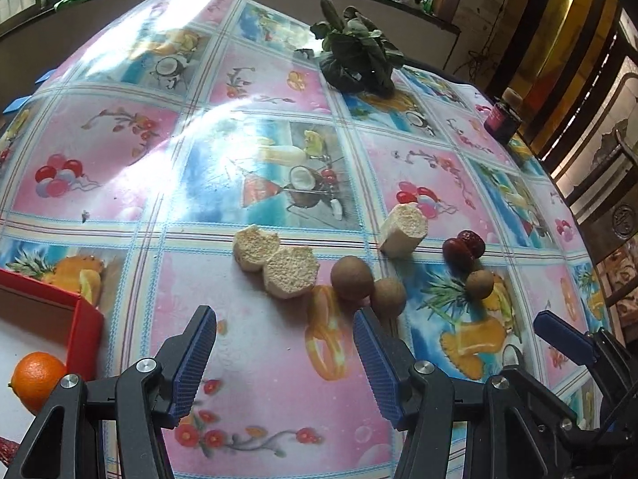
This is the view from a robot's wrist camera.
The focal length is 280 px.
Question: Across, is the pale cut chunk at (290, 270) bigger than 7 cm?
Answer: no

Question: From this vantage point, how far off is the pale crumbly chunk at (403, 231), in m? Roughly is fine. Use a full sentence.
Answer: Seen from the camera, the pale crumbly chunk at (403, 231) lies at a depth of 0.16 m.

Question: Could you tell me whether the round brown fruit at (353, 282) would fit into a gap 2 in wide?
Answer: yes

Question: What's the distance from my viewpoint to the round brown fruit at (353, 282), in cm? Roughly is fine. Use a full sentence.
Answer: Relative to the camera, the round brown fruit at (353, 282) sits at a depth of 14 cm.

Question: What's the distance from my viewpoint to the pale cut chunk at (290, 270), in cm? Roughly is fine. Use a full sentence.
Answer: The camera is separated from the pale cut chunk at (290, 270) by 14 cm.

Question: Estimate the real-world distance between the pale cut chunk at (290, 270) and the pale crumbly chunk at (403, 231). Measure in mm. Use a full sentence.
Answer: As the crow flies, the pale cut chunk at (290, 270) to the pale crumbly chunk at (403, 231) is 73 mm.

